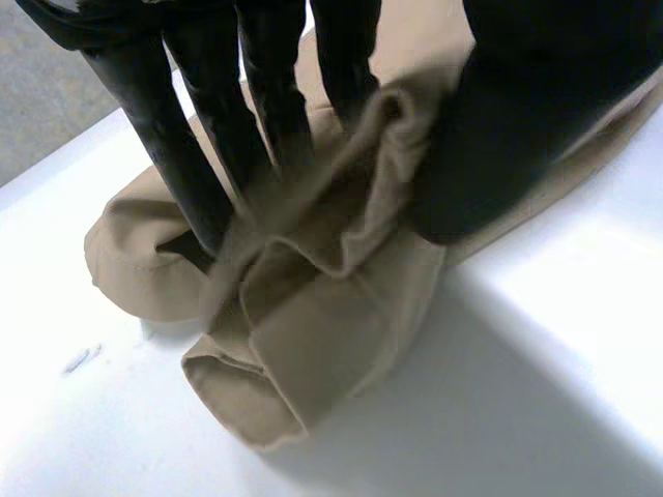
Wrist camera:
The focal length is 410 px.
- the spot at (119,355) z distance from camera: 218 mm.
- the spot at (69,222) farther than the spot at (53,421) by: 189 mm.
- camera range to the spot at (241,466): 155 mm.
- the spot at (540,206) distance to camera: 182 mm.
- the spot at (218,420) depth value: 170 mm.
